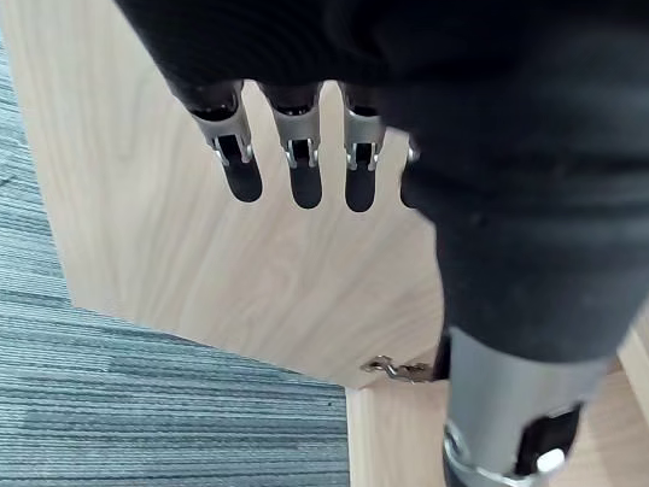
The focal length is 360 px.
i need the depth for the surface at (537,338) Around 4.8 cm.
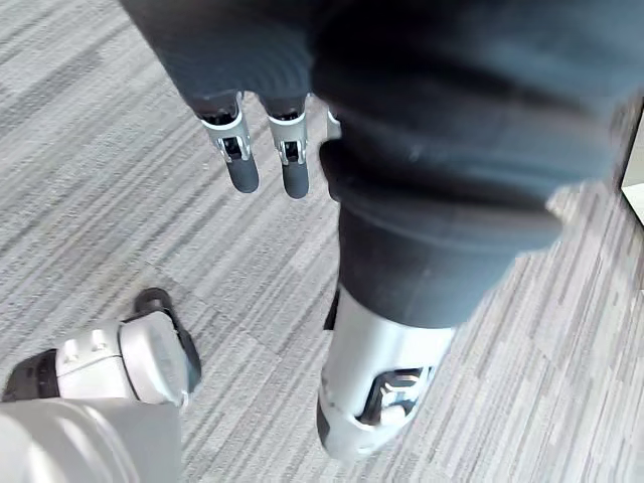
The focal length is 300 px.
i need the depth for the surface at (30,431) Around 15.1 cm.
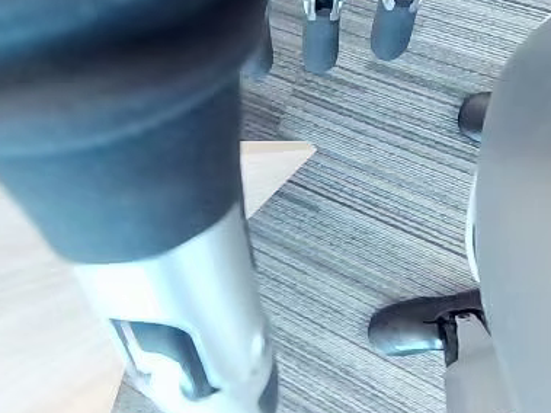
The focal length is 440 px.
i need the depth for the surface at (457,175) Around 58.1 cm.
